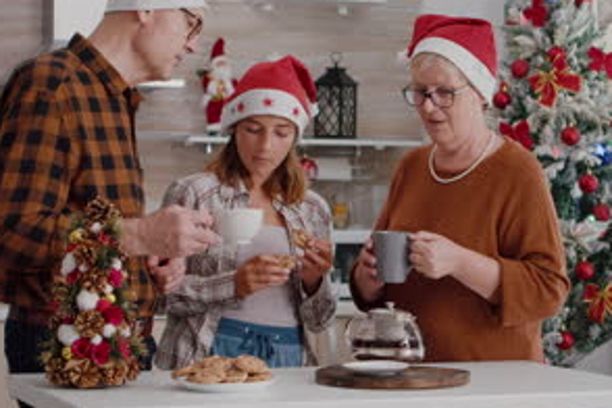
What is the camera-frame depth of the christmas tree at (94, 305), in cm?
210.2
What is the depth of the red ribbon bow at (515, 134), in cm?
440.2
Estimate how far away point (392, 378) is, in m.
2.225
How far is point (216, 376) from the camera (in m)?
2.107
